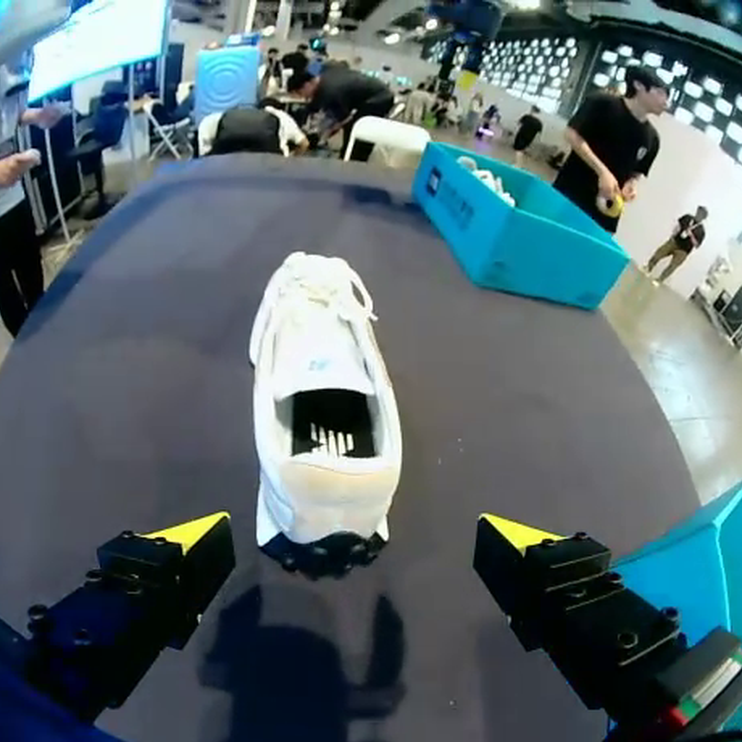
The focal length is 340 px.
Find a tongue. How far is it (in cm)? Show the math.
Position in the image: (318, 355)
Opposite edges: (274, 357), (360, 353)
Size in pixels = sqrt((360 - 274)^2 + (357 - 353)^2) = 86 px
Real size: about 5.5 cm
Depth = focal length * real size / size in pixels = 340 * 5.5 / 86 = 21.7 cm
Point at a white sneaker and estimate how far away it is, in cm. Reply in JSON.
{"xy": [328, 434], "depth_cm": 23.5}
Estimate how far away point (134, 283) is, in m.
0.352
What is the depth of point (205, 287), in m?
0.364
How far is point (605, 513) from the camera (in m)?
0.278
